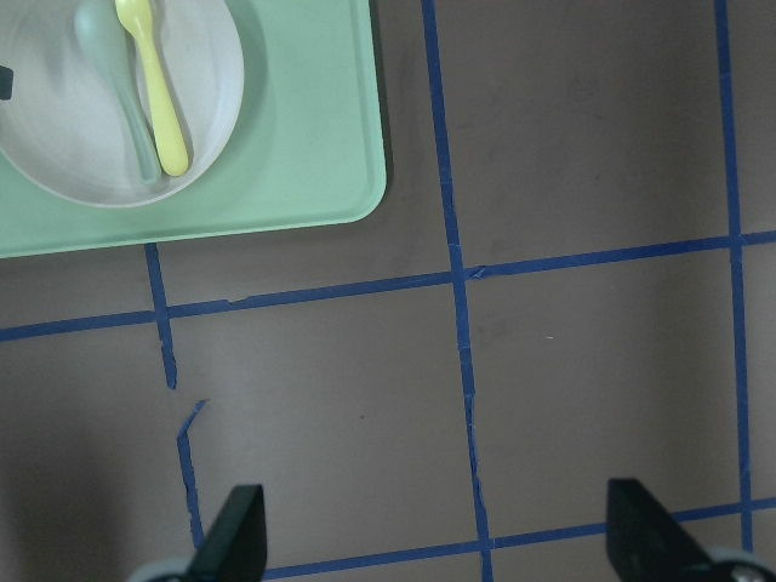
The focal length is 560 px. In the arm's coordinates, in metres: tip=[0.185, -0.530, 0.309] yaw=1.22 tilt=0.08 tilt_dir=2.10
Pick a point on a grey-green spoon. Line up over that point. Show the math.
Grey-green spoon: pixel (101, 35)
Spot straight below the gripper: (390, 345)
Error right in the image ≈ -0.212 m
Error up in the image ≈ 0.244 m
Image right, in the arm's axes = (cos(yaw), sin(yaw)) = (cos(1.22), sin(1.22)) = (0.344, 0.939)
Image up, in the arm's axes = (-sin(yaw), cos(yaw)) = (-0.939, 0.344)
Move = error right · image right + error up · image up = -0.212 · (0.344, 0.939) + 0.244 · (-0.939, 0.344) = (-0.302, -0.115) m
Goal = tip + move = (0.185, -0.530) + (-0.302, -0.115) = (-0.117, -0.645) m
Length of the move = √((-0.302)² + (-0.115)²) = 0.323 m
Lined up before the move (within 0.02 m)? 0.323 ≥ 0.02, so no
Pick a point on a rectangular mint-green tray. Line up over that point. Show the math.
Rectangular mint-green tray: pixel (300, 163)
Spot straight below the gripper: (390, 345)
Error right in the image ≈ -0.069 m
Error up in the image ≈ 0.150 m
Image right, in the arm's axes = (cos(yaw), sin(yaw)) = (cos(1.22), sin(1.22)) = (0.344, 0.939)
Image up, in the arm's axes = (-sin(yaw), cos(yaw)) = (-0.939, 0.344)
Move = error right · image right + error up · image up = -0.069 · (0.344, 0.939) + 0.150 · (-0.939, 0.344) = (-0.165, -0.013) m
Goal = tip + move = (0.185, -0.530) + (-0.165, -0.013) = (0.020, -0.543) m
Length of the move = √((-0.165)² + (-0.013)²) = 0.166 m
Lined up before the move (within 0.02 m)? 0.166 ≥ 0.02, so no
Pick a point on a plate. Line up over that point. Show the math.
Plate: pixel (66, 138)
Spot straight below the gripper: (390, 345)
Error right in the image ≈ -0.248 m
Error up in the image ≈ 0.171 m
Image right, in the arm's axes = (cos(yaw), sin(yaw)) = (cos(1.22), sin(1.22)) = (0.344, 0.939)
Image up, in the arm's axes = (-sin(yaw), cos(yaw)) = (-0.939, 0.344)
Move = error right · image right + error up · image up = -0.248 · (0.344, 0.939) + 0.171 · (-0.939, 0.344) = (-0.246, -0.174) m
Goal = tip + move = (0.185, -0.530) + (-0.246, -0.174) = (-0.061, -0.704) m
Length of the move = √((-0.246)² + (-0.174)²) = 0.301 m
Lined up before the move (within 0.02 m)? 0.301 ≥ 0.02, so no
